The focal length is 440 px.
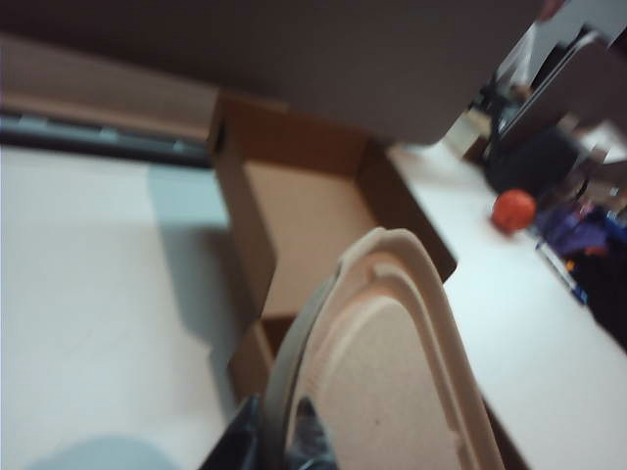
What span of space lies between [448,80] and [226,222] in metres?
0.496

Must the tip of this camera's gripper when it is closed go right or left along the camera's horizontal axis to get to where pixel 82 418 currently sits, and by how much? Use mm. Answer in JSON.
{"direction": "left", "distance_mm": 146}

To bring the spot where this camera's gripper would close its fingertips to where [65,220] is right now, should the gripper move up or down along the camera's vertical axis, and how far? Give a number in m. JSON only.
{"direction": "up", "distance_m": 0.051}

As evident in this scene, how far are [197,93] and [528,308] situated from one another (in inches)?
23.28

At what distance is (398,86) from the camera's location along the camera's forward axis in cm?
73.1

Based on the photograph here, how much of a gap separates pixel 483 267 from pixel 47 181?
62.3cm

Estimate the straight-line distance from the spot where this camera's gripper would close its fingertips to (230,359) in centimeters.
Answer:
28.1

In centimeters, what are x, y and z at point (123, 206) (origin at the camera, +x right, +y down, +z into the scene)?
(-19.2, -2.9, 43.3)

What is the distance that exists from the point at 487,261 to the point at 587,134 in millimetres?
557

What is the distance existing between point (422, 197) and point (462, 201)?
13.3 cm

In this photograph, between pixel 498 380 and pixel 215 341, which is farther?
pixel 498 380

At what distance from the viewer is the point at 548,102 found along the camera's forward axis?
3.326ft

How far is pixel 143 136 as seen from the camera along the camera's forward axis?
1.711 feet

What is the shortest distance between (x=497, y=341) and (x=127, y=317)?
469 mm

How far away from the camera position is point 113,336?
337 mm

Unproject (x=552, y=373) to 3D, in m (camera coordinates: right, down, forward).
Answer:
(0.317, 0.189, 0.616)

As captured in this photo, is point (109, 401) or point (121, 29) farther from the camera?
point (121, 29)

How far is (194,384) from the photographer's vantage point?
13.52 inches

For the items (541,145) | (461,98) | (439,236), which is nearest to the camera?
(439,236)

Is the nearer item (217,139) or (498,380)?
(217,139)

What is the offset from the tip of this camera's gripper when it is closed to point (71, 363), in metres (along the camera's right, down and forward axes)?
(-0.164, 0.050, 0.213)

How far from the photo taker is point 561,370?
0.635m

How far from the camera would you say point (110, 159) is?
470mm

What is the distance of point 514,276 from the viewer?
0.775 metres

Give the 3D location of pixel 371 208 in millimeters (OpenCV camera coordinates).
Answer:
(59, -33, 525)

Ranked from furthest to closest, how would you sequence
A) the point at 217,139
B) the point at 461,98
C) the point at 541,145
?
1. the point at 541,145
2. the point at 461,98
3. the point at 217,139

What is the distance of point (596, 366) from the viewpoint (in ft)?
2.277
